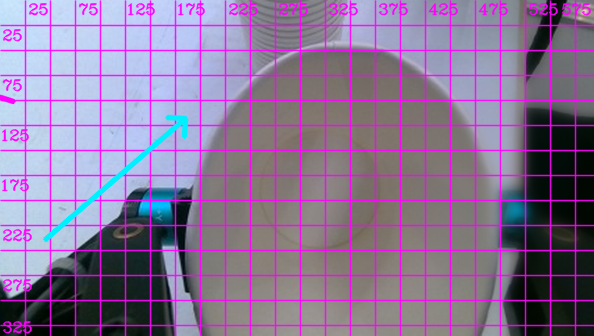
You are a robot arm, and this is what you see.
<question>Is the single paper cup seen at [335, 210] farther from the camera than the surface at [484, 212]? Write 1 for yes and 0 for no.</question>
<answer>1</answer>
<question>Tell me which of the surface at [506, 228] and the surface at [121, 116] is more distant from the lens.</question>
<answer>the surface at [121, 116]</answer>
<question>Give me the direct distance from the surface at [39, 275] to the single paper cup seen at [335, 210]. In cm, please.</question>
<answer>21.3 centimeters</answer>
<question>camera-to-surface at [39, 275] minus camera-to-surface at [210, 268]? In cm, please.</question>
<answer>12.5 centimeters</answer>
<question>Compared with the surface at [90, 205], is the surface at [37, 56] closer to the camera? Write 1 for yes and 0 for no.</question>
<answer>0</answer>
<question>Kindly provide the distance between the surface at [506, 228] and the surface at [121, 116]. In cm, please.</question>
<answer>26.1 centimeters</answer>
